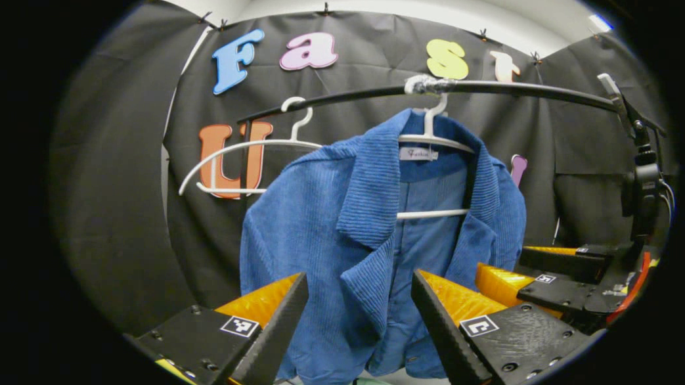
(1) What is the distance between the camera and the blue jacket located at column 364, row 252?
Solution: Estimated at 19.3 centimetres.
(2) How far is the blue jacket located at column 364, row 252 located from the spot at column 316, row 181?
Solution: Roughly 8.9 centimetres in a straight line.
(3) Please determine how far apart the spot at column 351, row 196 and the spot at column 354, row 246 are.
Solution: Somewhere around 5.5 centimetres.
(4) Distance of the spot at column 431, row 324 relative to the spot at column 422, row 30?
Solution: roughly 97.8 centimetres
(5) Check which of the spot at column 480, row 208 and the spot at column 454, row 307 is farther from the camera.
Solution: It's the spot at column 480, row 208.
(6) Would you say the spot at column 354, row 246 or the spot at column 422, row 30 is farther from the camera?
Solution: I think the spot at column 422, row 30.
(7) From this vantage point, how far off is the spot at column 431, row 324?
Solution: Approximately 8.5 centimetres.
